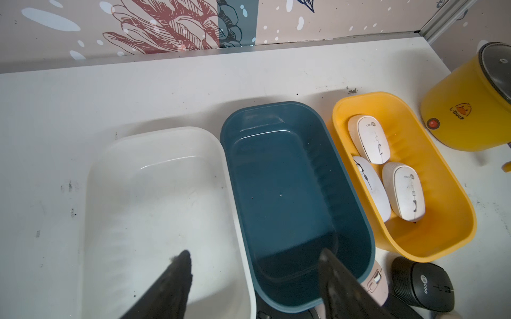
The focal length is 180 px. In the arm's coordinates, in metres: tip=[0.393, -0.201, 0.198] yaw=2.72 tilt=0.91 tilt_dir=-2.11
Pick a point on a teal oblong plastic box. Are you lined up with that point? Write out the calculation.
Teal oblong plastic box: pixel (276, 106)
Where the gripper would land if lowered vertically: (238, 251)
Error right in the picture ≈ 0.052 m
Error up in the picture ≈ 0.191 m
Picture right, in the arm's axes = (cos(yaw), sin(yaw)) = (cos(2.72), sin(2.72)) = (-0.912, 0.409)
Picture up, in the arm's axes = (-sin(yaw), cos(yaw)) = (-0.409, -0.912)
Move = error right × picture right + error up × picture up = 0.052 × (-0.912, 0.409) + 0.191 × (-0.409, -0.912) = (-0.126, -0.153) m
Goal = tip + move = (0.393, -0.201) + (-0.126, -0.153) = (0.267, -0.354) m
Distance to move = √((-0.126)² + (-0.153)²) = 0.198 m
Lined up (within 0.02 m)? 0.198 ≥ 0.02, so no
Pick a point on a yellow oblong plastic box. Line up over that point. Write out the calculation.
Yellow oblong plastic box: pixel (448, 199)
Where the gripper would land if lowered vertically: (238, 251)
Error right in the picture ≈ 0.339 m
Error up in the picture ≈ 0.069 m
Picture right, in the arm's axes = (cos(yaw), sin(yaw)) = (cos(2.72), sin(2.72)) = (-0.912, 0.409)
Picture up, in the arm's axes = (-sin(yaw), cos(yaw)) = (-0.409, -0.912)
Move = error right × picture right + error up × picture up = 0.339 × (-0.912, 0.409) + 0.069 × (-0.409, -0.912) = (-0.337, 0.076) m
Goal = tip + move = (0.393, -0.201) + (-0.337, 0.076) = (0.056, -0.125) m
Distance to move = √((-0.337)² + 0.076²) = 0.345 m
Lined up to begin with (within 0.02 m)? 0.345 ≥ 0.02, so no
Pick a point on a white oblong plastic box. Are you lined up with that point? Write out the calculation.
White oblong plastic box: pixel (155, 137)
Where the gripper would land if lowered vertically: (238, 251)
Error right in the picture ≈ -0.115 m
Error up in the picture ≈ 0.128 m
Picture right, in the arm's axes = (cos(yaw), sin(yaw)) = (cos(2.72), sin(2.72)) = (-0.912, 0.409)
Picture up, in the arm's axes = (-sin(yaw), cos(yaw)) = (-0.409, -0.912)
Move = error right × picture right + error up × picture up = -0.115 × (-0.912, 0.409) + 0.128 × (-0.409, -0.912) = (0.053, -0.164) m
Goal = tip + move = (0.393, -0.201) + (0.053, -0.164) = (0.446, -0.365) m
Distance to move = √(0.053² + (-0.164)²) = 0.172 m
Lined up (within 0.02 m)? 0.172 ≥ 0.02, so no
